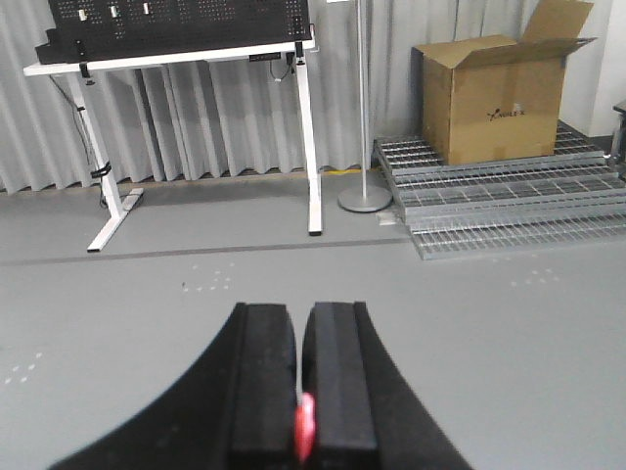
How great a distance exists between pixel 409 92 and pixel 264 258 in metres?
1.342

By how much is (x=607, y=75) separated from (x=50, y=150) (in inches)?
120.01

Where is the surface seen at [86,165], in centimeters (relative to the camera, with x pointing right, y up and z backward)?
(-124.7, 27.4, -282.7)

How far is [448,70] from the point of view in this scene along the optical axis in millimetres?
2084

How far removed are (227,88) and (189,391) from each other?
8.547 ft

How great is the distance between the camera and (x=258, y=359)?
104mm

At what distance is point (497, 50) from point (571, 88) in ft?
3.478

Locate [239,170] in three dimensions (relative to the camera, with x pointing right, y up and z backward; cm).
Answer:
(-36.0, 24.6, -280.5)

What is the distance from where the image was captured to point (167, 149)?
273.6 cm

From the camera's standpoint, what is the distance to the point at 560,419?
4.081ft

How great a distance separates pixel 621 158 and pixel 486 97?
82.3 cm

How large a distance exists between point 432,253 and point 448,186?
0.380 meters

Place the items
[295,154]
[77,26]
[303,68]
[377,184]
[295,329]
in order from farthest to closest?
[295,154] > [377,184] > [303,68] > [77,26] > [295,329]

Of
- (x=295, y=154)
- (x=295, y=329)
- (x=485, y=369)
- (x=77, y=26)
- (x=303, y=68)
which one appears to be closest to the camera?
(x=485, y=369)

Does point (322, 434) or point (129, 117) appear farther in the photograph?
point (129, 117)

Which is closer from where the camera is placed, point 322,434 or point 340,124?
point 322,434

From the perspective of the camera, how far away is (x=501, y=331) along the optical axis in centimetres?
154.3

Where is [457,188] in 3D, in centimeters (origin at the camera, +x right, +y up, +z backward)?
(69.1, 10.9, -213.9)

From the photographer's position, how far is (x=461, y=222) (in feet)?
6.790

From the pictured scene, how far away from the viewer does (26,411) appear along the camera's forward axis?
1424mm

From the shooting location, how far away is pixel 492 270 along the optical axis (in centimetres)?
182.8

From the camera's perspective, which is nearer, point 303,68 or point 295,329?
point 295,329

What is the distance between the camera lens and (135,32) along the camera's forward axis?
1851 millimetres
